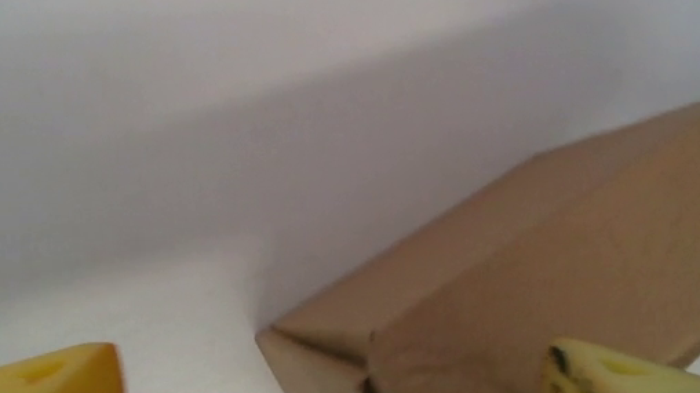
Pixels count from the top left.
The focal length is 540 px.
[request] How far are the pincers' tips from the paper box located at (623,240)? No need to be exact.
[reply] 8 centimeters.
